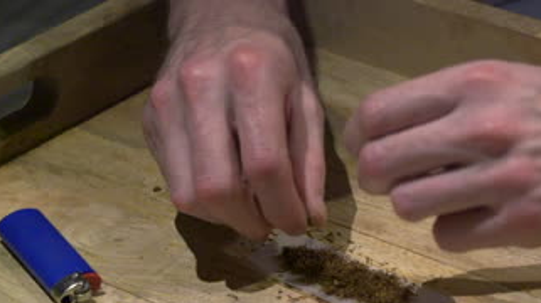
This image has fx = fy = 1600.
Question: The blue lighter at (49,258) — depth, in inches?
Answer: ~34.7in

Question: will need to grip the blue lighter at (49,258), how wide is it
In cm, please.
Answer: ~2.6cm

